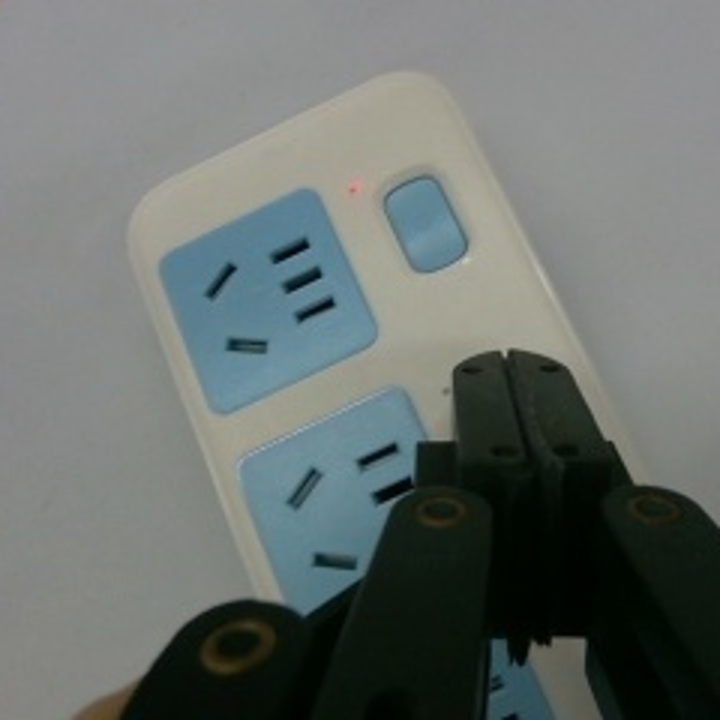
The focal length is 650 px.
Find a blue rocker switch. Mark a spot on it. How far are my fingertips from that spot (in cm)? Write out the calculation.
Where the fingertips would meet: pixel (508, 403), depth ≈ 11.4 cm
Blue rocker switch: pixel (430, 223), depth ≈ 12.1 cm
Forward = object depth - fingertip depth = 12.1 - 11.4 = 0.7 cm
Right of the fingertips ≈ -1.4 cm
Down from the fingertips ≈ -3.3 cm
Straight-line distance = √(forward² + right² + down²) = √(0.7² + (-1.4)² + (-3.3)²) = 3.7 cm
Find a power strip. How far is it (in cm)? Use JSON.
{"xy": [343, 391], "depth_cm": 11.7}
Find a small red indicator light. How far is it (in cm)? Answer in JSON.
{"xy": [352, 187], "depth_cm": 12.4}
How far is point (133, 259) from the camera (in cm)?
12.6
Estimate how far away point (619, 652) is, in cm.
6.9
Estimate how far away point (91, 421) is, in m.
0.153
